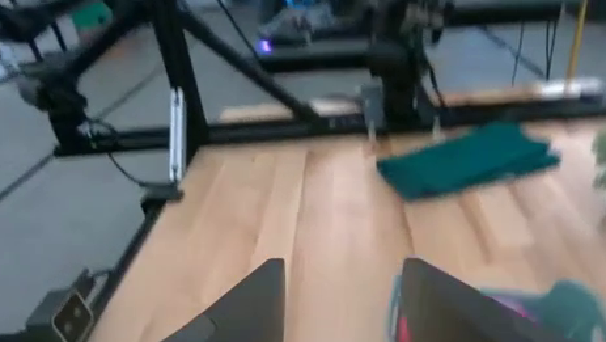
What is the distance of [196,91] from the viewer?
740 mm

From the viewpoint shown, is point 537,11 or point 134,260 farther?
point 537,11

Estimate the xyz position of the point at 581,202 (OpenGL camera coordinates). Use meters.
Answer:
(0.339, -0.038, -0.505)

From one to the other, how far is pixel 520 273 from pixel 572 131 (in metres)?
0.361

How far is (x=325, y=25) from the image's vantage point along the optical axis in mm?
1109

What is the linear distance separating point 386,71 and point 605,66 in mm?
3313

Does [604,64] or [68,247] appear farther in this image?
[604,64]

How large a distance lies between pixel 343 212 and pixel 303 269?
0.112m

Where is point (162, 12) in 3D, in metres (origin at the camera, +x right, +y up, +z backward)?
(-0.213, 0.240, -0.663)

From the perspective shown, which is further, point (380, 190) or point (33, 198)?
point (33, 198)

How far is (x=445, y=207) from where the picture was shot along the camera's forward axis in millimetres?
527

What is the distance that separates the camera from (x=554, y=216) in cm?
48.7

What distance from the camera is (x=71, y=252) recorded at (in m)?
2.003

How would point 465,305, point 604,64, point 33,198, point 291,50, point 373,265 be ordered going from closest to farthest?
1. point 465,305
2. point 373,265
3. point 291,50
4. point 33,198
5. point 604,64

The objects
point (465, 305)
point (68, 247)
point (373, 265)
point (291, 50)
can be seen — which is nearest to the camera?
point (465, 305)

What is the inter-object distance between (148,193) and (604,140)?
1.940 ft

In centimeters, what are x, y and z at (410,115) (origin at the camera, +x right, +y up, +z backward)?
(18.3, 9.3, -72.8)

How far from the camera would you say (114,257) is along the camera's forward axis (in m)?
0.522

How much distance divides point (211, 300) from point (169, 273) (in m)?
0.077

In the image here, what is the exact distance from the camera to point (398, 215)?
1.723 ft

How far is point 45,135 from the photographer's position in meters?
3.454

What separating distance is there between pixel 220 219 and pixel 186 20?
325mm

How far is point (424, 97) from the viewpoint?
75.1 centimetres
